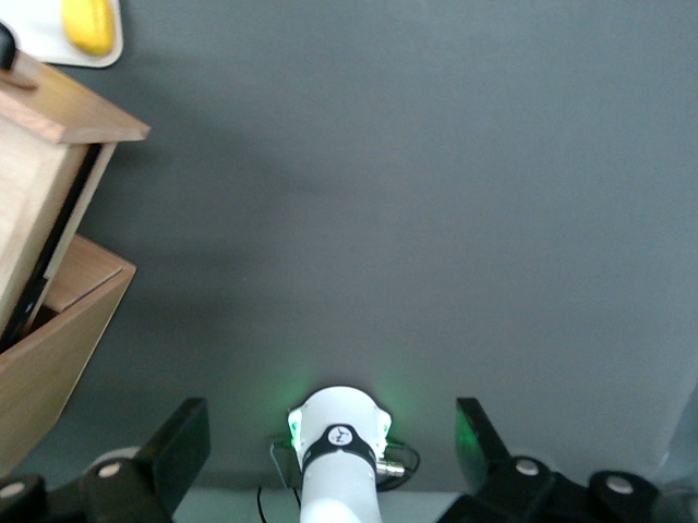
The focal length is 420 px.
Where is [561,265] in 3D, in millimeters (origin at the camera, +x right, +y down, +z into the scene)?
(345, 5, 697)

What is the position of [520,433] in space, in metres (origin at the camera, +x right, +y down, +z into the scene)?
(0.326, 0.334, 0.815)

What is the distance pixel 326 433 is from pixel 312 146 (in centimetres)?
45.9

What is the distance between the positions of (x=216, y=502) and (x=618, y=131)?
982mm

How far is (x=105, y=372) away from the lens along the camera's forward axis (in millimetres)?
723

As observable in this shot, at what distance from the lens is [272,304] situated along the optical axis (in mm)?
694

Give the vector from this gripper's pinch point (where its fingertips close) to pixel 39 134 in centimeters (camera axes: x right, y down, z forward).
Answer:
(-22.0, -14.7, 14.9)

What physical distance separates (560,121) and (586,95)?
0.049 metres

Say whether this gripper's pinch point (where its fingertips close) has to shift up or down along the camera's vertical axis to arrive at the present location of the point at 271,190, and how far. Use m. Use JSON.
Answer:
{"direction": "up", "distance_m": 0.161}

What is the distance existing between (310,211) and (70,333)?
35.7 centimetres

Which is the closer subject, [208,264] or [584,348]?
[208,264]

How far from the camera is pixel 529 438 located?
0.820m

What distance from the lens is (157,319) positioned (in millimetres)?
694

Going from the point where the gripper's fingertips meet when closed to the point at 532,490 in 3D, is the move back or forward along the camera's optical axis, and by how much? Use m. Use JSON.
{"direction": "back", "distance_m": 0.068}

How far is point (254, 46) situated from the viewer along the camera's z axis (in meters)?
0.564

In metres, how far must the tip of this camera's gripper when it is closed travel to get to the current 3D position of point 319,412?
0.616

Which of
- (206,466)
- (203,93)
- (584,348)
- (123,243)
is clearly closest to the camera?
(203,93)

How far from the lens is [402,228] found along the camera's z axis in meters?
0.661

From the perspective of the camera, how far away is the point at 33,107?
29.8cm

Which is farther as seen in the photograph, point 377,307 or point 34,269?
point 377,307

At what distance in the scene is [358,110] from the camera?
23.53 inches

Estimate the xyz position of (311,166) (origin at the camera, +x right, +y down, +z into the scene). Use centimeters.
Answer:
(-6.3, -14.2, 62.1)

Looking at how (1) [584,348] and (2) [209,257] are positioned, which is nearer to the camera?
(2) [209,257]

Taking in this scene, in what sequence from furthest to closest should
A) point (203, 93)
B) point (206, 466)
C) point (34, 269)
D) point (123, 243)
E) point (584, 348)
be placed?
point (206, 466) > point (584, 348) > point (123, 243) > point (203, 93) > point (34, 269)

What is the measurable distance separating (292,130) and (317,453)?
495 millimetres

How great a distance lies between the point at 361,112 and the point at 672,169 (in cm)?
49.4

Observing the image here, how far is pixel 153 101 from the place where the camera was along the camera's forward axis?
1.904ft
